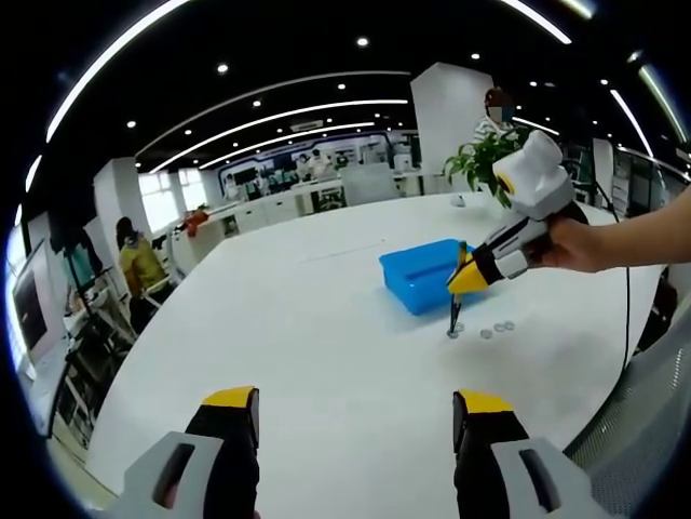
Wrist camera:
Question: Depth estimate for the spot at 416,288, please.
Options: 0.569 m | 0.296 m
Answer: 0.296 m

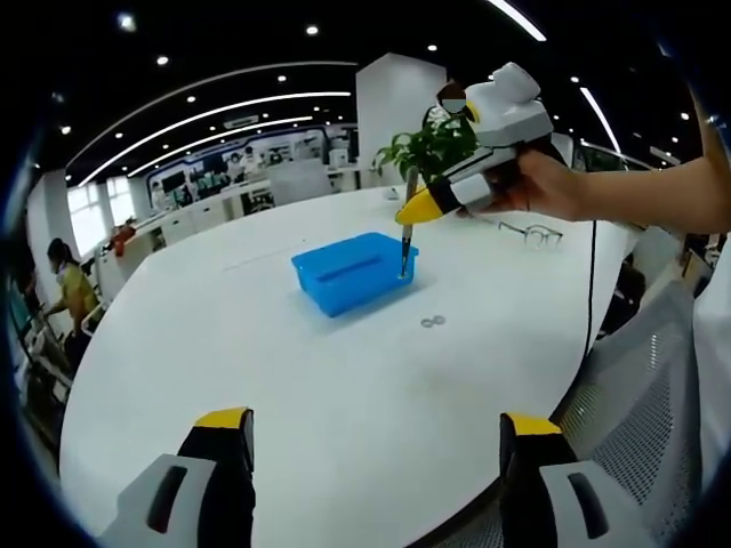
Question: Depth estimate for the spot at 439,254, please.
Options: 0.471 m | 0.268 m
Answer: 0.471 m

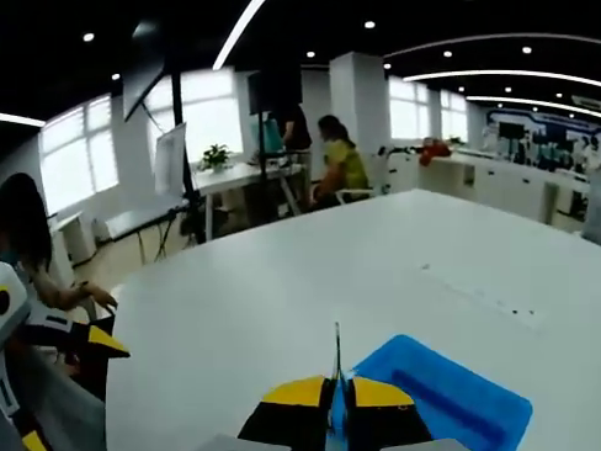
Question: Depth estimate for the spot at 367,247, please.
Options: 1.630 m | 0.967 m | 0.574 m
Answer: 0.574 m

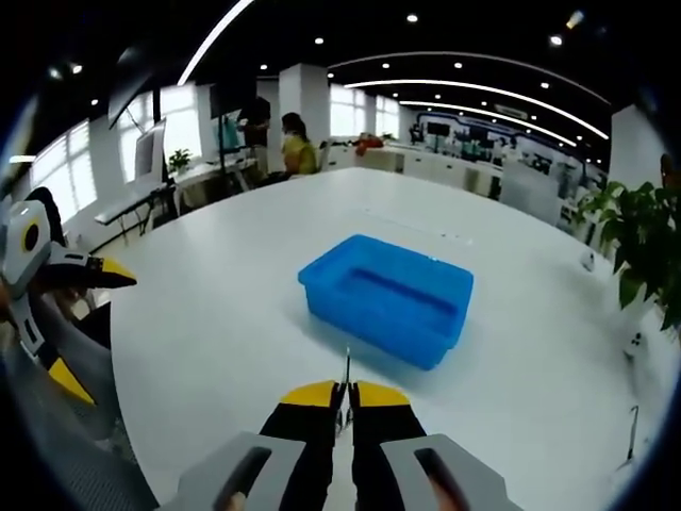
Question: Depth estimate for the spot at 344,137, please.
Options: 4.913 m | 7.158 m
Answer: 4.913 m

